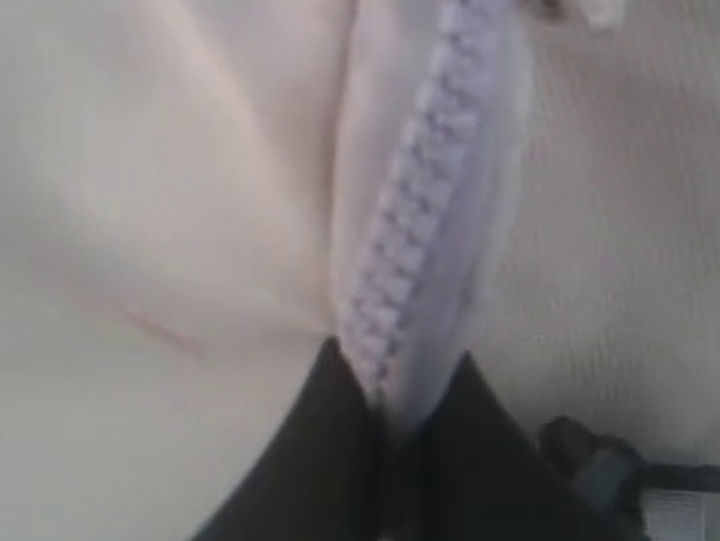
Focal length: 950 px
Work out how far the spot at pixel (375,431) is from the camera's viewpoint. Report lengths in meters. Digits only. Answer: 0.100
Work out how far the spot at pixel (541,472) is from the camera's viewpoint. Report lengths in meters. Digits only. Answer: 0.086
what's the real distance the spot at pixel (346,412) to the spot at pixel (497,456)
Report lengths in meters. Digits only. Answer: 0.017
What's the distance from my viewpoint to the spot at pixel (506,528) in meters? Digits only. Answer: 0.079
